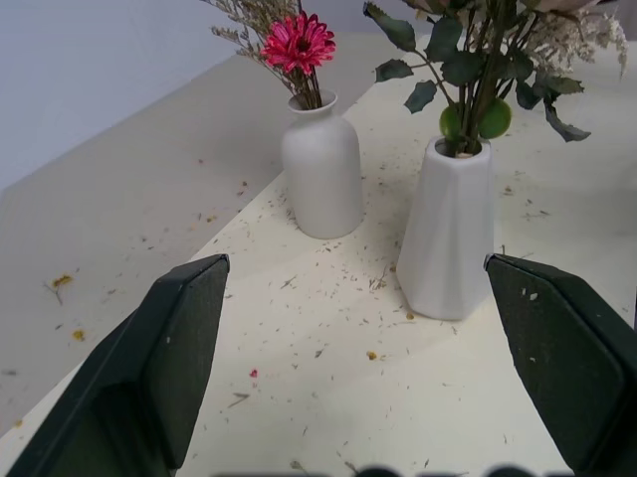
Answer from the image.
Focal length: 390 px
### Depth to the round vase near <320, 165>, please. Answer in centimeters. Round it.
35 centimeters.

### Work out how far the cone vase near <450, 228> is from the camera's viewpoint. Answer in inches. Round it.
10 inches.

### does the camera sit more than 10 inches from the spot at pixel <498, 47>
No.

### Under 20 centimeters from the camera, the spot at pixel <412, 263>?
No.

